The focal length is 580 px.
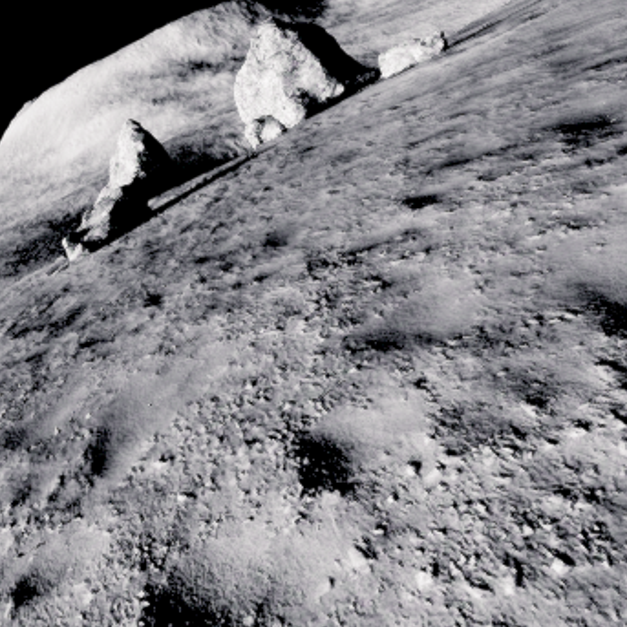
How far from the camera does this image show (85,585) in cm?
342

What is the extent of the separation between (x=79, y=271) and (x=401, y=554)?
15.4m

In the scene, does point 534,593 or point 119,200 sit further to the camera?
point 119,200

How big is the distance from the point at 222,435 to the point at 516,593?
2483 mm

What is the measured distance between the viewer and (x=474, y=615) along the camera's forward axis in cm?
208

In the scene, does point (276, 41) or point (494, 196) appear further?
point (276, 41)

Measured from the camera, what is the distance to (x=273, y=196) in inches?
459

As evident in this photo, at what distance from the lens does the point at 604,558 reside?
6.62 ft

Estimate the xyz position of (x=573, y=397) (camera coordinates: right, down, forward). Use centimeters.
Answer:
(130, 42, 279)

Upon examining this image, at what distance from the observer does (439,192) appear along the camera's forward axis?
6.61 meters

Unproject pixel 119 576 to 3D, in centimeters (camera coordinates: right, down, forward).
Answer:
(-108, 149, 333)

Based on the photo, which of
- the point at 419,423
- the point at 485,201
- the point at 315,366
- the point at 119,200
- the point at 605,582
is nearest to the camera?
the point at 605,582

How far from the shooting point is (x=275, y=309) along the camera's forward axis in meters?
5.82

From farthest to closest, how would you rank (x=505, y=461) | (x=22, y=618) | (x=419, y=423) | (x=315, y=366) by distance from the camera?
(x=315, y=366), (x=22, y=618), (x=419, y=423), (x=505, y=461)

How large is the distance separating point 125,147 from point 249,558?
38829 millimetres

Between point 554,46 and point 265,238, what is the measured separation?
7150 mm

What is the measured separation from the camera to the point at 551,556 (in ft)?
6.97

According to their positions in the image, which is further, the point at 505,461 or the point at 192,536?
the point at 192,536

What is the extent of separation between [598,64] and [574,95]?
4.56ft

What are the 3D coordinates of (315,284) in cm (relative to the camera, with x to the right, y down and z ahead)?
(4, -29, 591)

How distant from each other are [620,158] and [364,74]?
31299mm

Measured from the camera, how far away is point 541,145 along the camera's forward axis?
6403 millimetres

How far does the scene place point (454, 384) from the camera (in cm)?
334
